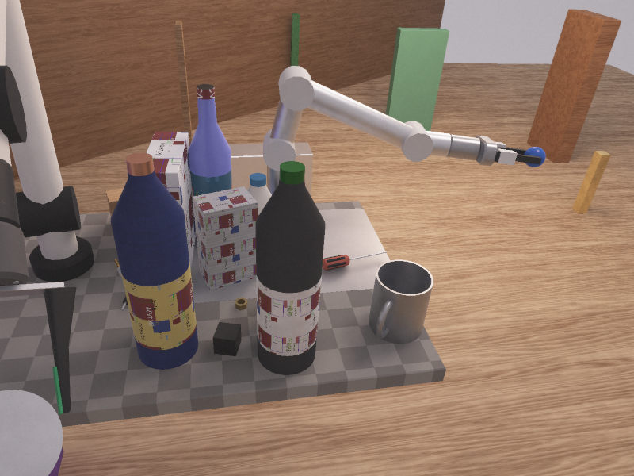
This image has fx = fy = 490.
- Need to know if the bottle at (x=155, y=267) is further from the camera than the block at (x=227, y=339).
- No.
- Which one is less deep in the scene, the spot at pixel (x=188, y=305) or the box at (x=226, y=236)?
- The spot at pixel (x=188, y=305).
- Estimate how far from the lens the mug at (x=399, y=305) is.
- 73.8 cm.
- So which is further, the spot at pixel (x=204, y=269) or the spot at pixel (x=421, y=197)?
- The spot at pixel (x=421, y=197).
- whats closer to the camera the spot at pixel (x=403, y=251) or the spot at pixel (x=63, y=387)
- The spot at pixel (x=63, y=387).
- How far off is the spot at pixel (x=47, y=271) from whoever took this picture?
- 84.0 cm.
